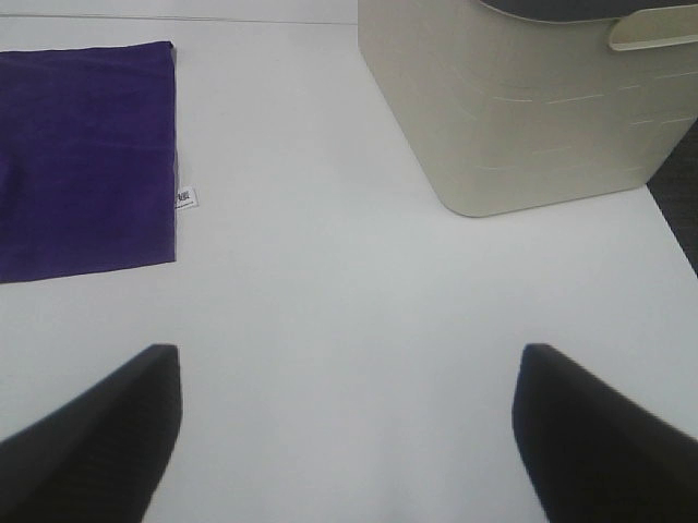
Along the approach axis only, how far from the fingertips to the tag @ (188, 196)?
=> 35.8 centimetres
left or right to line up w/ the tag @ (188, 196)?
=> Left
